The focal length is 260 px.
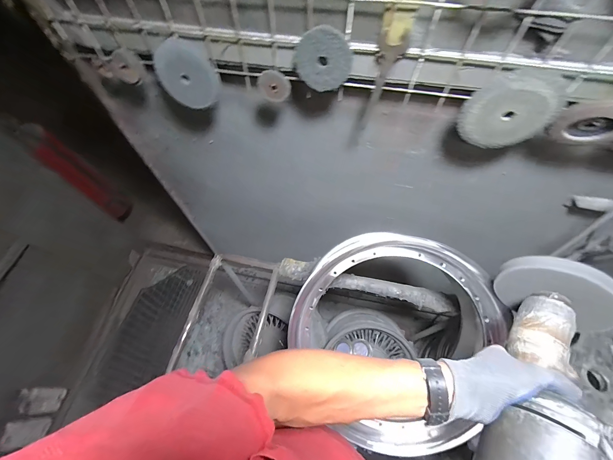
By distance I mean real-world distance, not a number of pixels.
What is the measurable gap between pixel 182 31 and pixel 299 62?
0.619 feet

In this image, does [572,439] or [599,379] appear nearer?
[572,439]

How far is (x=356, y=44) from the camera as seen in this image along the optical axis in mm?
377

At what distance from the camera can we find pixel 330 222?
0.867 meters

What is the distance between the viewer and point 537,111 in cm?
39.2

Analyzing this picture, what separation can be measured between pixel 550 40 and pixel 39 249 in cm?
154.5

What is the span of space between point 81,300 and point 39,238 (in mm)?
443

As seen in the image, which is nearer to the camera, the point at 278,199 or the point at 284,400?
the point at 284,400

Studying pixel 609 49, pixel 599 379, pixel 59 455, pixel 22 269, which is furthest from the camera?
pixel 22 269

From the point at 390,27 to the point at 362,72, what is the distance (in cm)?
6.6

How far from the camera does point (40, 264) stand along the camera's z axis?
1.039 metres

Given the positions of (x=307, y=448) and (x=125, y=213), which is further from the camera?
(x=125, y=213)

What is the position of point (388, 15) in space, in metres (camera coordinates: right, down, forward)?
(0.111, -0.289, 0.347)

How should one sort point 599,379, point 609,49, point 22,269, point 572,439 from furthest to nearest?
point 22,269, point 599,379, point 609,49, point 572,439

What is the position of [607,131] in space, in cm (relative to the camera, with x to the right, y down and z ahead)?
(44.7, -14.7, 38.3)

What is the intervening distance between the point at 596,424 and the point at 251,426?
0.346 metres

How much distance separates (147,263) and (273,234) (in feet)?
3.074

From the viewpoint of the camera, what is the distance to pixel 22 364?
3.762 feet

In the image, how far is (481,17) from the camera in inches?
12.86

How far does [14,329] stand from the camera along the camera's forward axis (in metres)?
1.058

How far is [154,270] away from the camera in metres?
1.433

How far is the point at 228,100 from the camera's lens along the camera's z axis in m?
0.521

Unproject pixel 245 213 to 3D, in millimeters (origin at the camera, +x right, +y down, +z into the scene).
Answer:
(-219, -61, 924)
